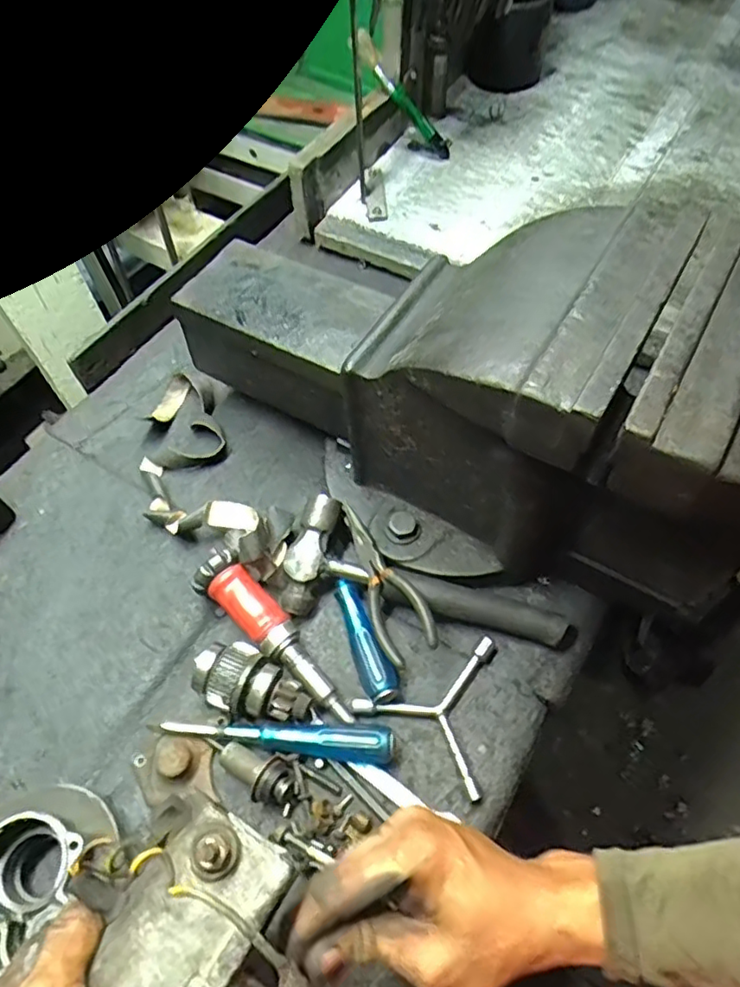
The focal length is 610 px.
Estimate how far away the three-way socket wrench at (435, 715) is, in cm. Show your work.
Opposite edges: (480, 640), (479, 802)
Actual size parallel to the image plane: about 13.1 cm
Apparent size = sqrt((480 - 479)^2 + (802 - 640)^2) = 162 px
Distance = focal length * actual size / apparent size = 610 * 13.1 / 162 = 49.3 cm
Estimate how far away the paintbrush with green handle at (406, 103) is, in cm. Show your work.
Opposite edges: (357, 33), (448, 158)
Actual size parallel to the image plane: about 20.8 cm
Apparent size = sqrt((448 - 357)^2 + (158 - 33)^2) = 155 px
Distance = focal length * actual size / apparent size = 610 * 20.8 / 155 = 81.9 cm
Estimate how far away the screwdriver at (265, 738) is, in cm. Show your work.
Opposite edges: (163, 723), (394, 749)
Actual size parallel to the image plane: about 18.2 cm
Apparent size = sqrt((394 - 163)^2 + (749 - 723)^2) = 232 px
Distance = focal length * actual size / apparent size = 610 * 18.2 / 232 = 47.9 cm
